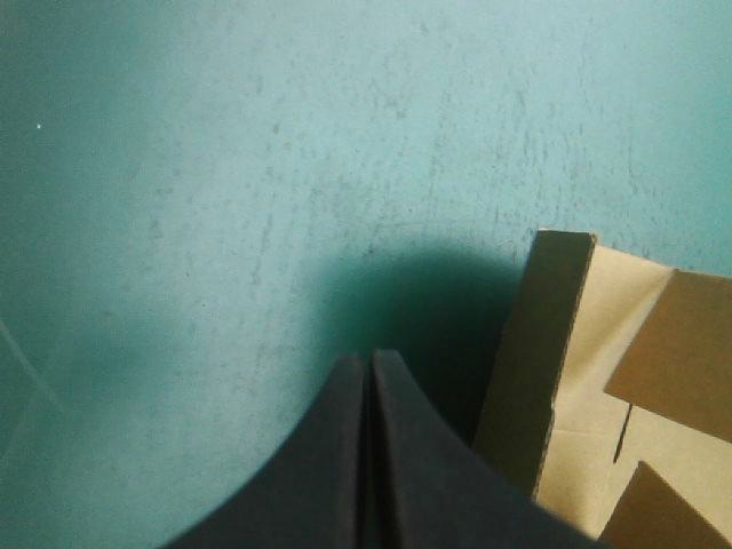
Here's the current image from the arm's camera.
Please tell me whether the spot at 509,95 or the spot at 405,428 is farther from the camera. The spot at 509,95
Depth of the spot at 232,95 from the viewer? 10.5 in
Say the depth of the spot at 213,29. 10.4 in
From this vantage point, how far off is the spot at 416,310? 11.9 in
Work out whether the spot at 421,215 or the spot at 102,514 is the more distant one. The spot at 421,215
